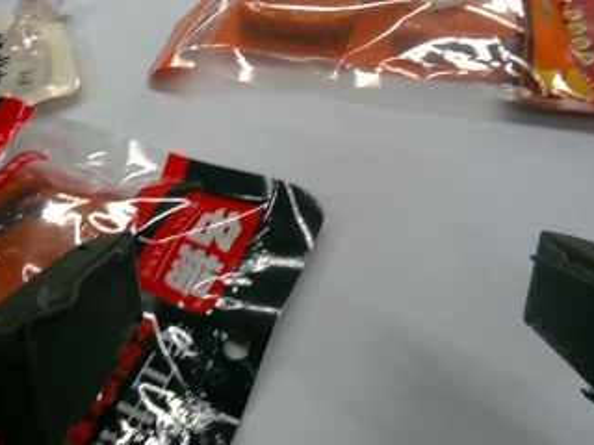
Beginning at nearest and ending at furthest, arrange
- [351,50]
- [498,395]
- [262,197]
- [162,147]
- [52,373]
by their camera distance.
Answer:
1. [52,373]
2. [498,395]
3. [262,197]
4. [162,147]
5. [351,50]

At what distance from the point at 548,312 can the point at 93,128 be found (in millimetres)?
190

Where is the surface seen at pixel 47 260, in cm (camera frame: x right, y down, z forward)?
(-8.1, 1.2, 12.9)

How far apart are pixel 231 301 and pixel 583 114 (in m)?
0.169

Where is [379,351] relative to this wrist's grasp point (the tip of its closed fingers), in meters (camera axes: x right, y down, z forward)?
(0.017, 0.032, 0.014)

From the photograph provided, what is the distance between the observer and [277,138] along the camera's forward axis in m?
0.178

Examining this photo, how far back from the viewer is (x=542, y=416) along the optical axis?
0.115 metres

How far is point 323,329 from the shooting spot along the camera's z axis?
13.2 cm

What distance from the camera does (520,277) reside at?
0.137m

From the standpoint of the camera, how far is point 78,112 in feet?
0.640

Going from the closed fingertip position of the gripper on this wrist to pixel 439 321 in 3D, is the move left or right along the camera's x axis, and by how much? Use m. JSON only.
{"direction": "right", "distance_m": 0.038}

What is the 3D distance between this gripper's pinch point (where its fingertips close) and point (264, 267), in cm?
3.2

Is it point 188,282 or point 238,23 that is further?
point 238,23

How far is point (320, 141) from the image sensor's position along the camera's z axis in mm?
175

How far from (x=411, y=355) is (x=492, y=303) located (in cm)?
3.3

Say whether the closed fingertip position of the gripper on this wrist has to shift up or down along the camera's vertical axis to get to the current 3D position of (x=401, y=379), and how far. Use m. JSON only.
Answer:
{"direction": "down", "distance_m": 0.039}

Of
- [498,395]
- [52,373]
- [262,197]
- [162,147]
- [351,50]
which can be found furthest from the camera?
[351,50]

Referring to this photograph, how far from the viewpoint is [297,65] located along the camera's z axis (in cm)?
20.2

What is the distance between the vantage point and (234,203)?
148 mm

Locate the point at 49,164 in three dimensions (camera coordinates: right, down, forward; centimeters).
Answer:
(-9.6, -2.3, 15.5)

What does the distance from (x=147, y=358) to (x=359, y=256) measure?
0.077 metres

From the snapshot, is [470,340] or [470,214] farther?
[470,214]

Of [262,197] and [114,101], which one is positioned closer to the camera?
[262,197]

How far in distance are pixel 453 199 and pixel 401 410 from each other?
8.0cm

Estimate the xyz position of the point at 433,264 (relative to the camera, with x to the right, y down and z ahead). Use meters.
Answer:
(0.048, 0.015, 0.142)

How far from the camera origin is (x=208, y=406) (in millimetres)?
116

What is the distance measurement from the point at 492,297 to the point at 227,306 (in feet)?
0.288
